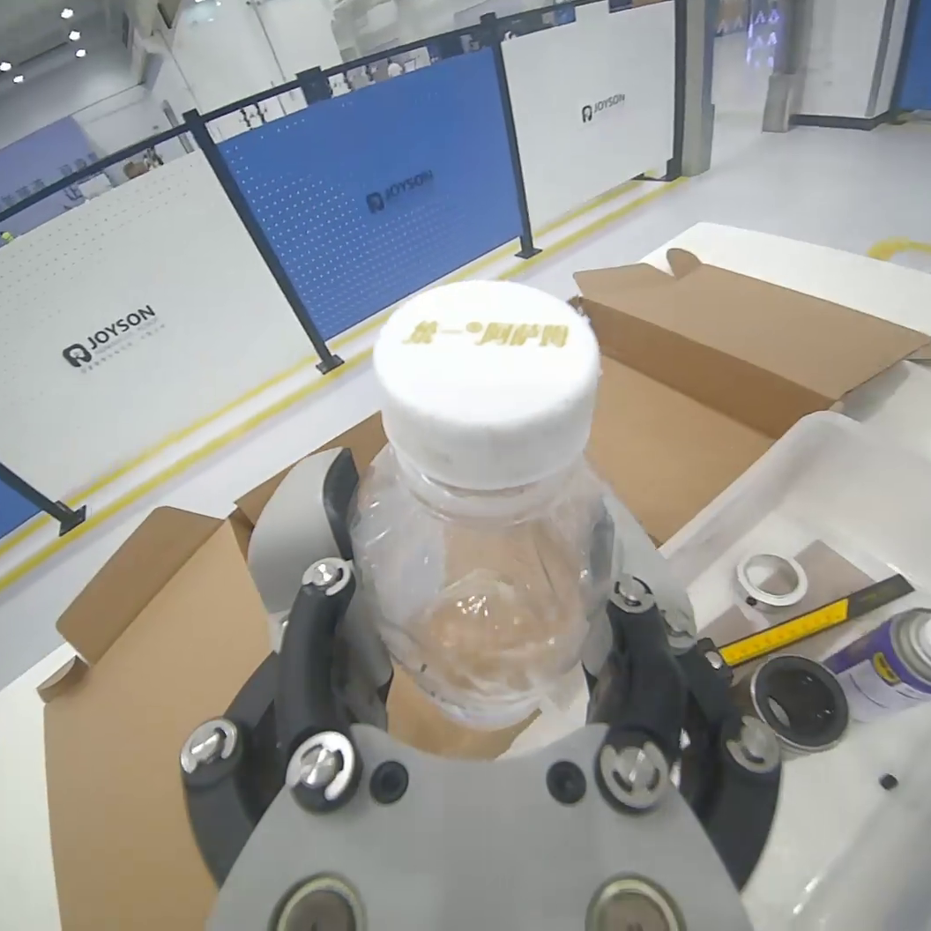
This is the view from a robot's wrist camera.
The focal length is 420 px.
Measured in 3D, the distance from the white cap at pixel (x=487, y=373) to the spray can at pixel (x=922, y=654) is 27 cm.
